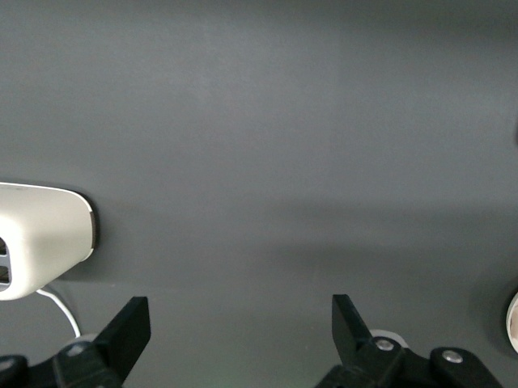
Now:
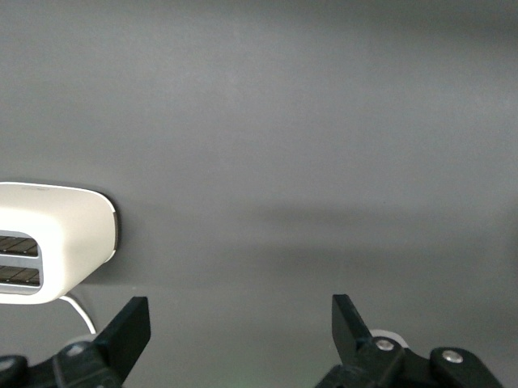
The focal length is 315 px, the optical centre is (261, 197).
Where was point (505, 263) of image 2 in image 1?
[486, 267]
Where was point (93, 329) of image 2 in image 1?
[76, 325]
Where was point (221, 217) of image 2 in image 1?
[195, 218]
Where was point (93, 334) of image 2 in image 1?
[75, 329]
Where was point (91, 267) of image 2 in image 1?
[64, 265]
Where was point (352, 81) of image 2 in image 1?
[324, 81]
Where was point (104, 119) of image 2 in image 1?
[80, 120]
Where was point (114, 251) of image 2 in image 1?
[92, 250]
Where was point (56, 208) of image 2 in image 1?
[26, 208]
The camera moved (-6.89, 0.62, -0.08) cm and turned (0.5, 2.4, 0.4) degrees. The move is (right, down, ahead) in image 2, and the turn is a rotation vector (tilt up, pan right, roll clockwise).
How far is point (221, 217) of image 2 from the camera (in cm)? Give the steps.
Match in image 1: (195, 218)
Lens distortion: small
Corrected for the turn = (195, 218) rotated by (-0.5, -2.4, -0.4) degrees = (181, 221)
Disparity in x = 181 - 221 = -40 px
Pixels from centre = 181 - 261 = -80 px
Depth = (focal length * move right - pixels from centre * move ahead) / disparity = (315 * (-6.89) - (-80) * (-0.08)) / (-40) = (-2170.35 - 6.4) / (-40) = -2176.75 / (-40) = 54.4 cm
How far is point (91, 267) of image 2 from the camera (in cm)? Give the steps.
Match in image 1: (64, 265)
Lens distortion: small
Corrected for the turn = (64, 265) rotated by (-0.5, -2.4, -0.4) degrees = (45, 271)
Disparity in x = 45 - 91 = -46 px
Pixels from centre = 45 - 261 = -216 px
Depth = (focal length * move right - pixels from centre * move ahead) / disparity = (315 * (-6.89) - (-216) * (-0.08)) / (-46) = (-2170.35 - 17.28) / (-46) = -2187.63 / (-46) = 47.6 cm
